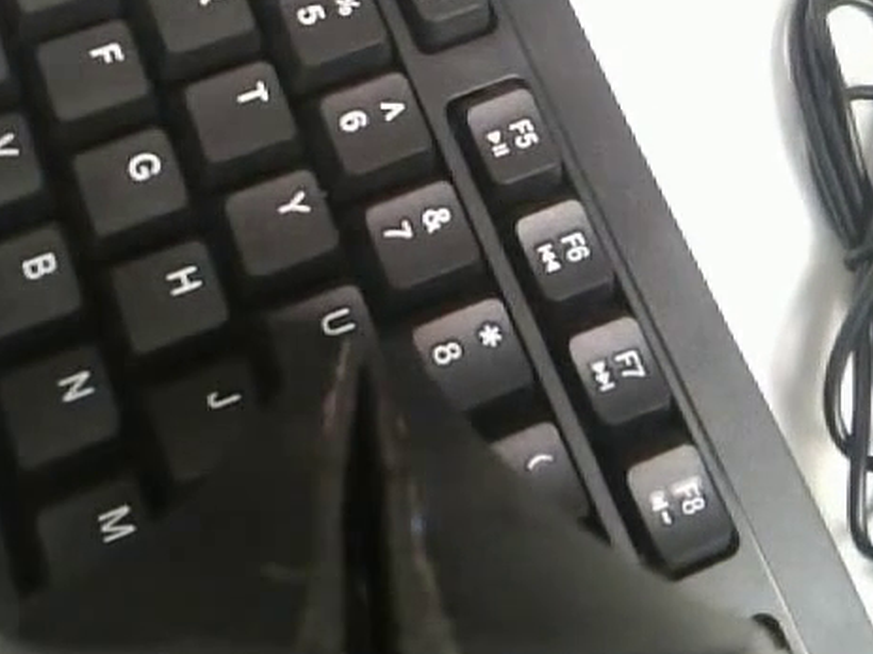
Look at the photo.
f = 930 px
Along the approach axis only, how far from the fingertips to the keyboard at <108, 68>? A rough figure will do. approx. 4cm
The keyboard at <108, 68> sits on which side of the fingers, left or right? left
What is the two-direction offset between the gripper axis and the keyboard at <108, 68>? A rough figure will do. 4cm to the left; 4cm up
